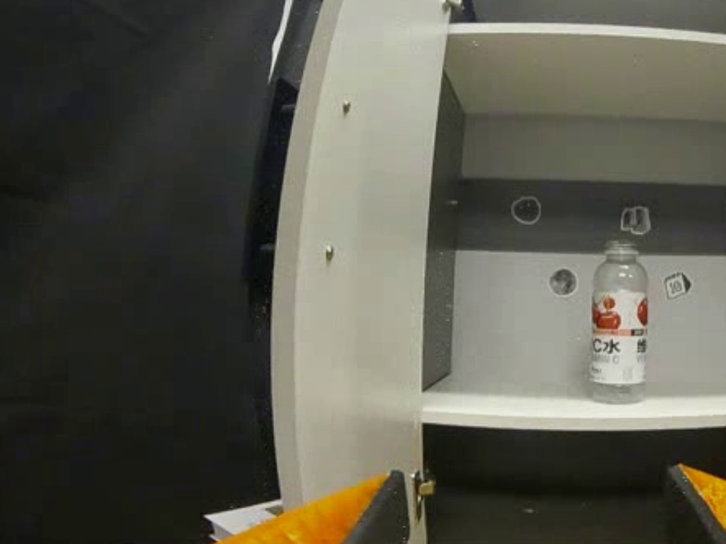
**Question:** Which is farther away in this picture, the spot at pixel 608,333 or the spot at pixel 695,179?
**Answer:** spot at pixel 695,179

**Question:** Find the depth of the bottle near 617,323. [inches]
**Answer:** 18.6

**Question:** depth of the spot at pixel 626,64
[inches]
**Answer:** 20.0

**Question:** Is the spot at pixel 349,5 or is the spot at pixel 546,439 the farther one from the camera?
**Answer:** spot at pixel 546,439

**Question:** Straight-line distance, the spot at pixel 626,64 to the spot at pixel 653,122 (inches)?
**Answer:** 7.2

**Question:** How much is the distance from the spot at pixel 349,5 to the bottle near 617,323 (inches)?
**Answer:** 16.0

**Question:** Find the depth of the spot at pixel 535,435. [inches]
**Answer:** 26.1

